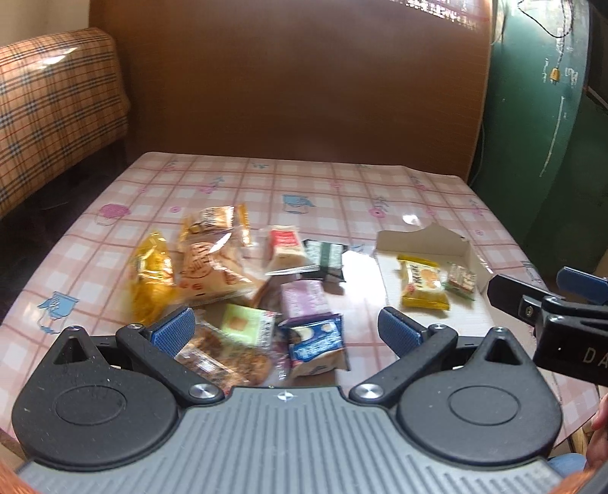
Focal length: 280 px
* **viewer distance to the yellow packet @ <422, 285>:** 327 millimetres
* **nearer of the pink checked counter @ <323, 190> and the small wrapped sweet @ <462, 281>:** the small wrapped sweet
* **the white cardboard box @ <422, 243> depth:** 421 millimetres
